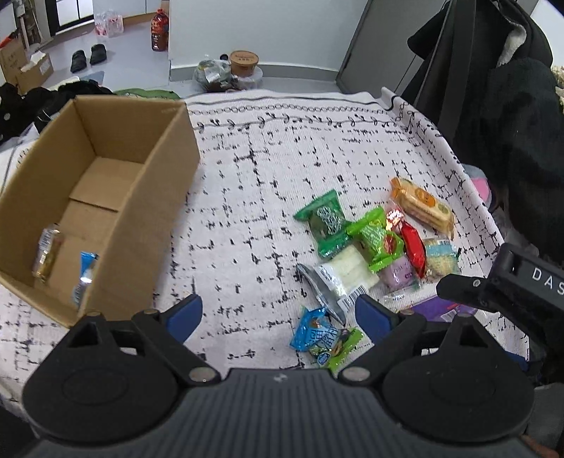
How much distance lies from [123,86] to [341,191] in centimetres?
130.1

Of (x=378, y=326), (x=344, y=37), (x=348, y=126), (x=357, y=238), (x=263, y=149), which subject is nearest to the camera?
(x=378, y=326)

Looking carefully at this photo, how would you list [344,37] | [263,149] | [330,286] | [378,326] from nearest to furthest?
1. [378,326]
2. [330,286]
3. [263,149]
4. [344,37]

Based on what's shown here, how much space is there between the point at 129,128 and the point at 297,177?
0.654 ft

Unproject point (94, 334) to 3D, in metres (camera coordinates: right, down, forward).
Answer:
(-0.069, 0.037, 0.075)

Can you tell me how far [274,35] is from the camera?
0.992 metres

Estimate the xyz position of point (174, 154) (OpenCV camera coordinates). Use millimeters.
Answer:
(-89, -68, 202)

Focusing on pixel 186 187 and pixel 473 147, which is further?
pixel 473 147

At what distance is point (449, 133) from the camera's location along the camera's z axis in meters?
0.318

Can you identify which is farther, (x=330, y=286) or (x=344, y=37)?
(x=344, y=37)

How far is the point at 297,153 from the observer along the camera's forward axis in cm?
31.9

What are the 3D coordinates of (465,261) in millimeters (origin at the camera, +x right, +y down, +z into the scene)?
(249, 34, 285)

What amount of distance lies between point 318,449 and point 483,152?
1.502 ft

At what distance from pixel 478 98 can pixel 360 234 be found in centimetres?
31.3

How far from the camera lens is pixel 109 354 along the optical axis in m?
0.059

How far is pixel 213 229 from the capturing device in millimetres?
259

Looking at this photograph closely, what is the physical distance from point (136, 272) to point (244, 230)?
11.8cm

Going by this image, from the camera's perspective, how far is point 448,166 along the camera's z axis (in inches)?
12.64

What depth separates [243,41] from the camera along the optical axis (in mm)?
995

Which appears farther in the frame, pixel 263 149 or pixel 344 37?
pixel 344 37

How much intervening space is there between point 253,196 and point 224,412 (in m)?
0.247

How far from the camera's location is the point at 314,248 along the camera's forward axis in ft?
0.879

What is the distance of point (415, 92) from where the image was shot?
1.612 feet
